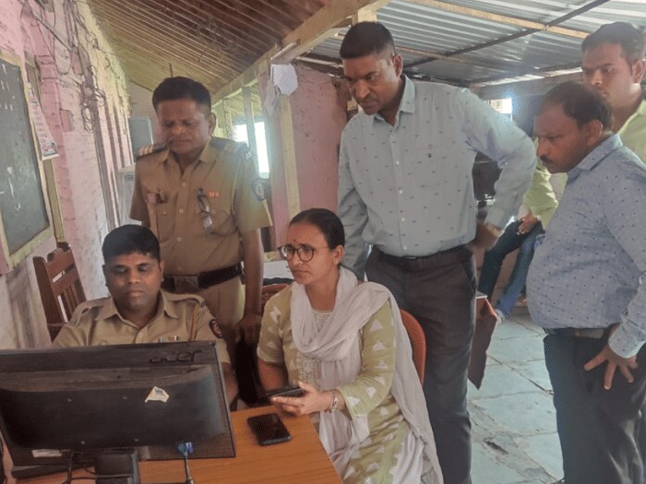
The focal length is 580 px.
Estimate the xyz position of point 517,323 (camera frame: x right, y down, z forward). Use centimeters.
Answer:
(165, 69, 491)

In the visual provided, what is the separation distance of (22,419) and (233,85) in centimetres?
931

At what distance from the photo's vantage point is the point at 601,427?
5.65 ft

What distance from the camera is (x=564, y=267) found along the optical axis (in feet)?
5.61

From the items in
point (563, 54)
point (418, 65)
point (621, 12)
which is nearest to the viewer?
point (621, 12)

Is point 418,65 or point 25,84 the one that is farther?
point 418,65

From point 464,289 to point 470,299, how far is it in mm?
48

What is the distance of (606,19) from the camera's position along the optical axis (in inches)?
175

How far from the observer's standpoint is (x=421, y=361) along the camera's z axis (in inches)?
73.8

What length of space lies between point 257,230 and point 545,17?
10.8 ft

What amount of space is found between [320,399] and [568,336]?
0.79 metres

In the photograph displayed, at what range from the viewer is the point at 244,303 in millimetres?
2600

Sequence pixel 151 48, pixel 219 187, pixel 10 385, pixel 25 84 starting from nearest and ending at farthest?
1. pixel 10 385
2. pixel 219 187
3. pixel 25 84
4. pixel 151 48

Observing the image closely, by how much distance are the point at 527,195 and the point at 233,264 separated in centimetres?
141

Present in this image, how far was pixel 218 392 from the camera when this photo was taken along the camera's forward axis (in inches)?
45.1

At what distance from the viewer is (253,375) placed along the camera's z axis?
232cm

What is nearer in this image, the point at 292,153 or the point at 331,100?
the point at 292,153

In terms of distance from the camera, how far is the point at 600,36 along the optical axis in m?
2.09

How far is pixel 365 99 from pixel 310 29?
10.5ft

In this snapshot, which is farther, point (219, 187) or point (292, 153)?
point (292, 153)

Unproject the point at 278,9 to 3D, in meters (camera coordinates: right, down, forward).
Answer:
(-0.41, -2.12, 5.37)

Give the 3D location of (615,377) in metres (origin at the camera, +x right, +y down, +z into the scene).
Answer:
(0.85, 0.39, 1.67)

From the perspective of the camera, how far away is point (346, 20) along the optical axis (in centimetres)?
411
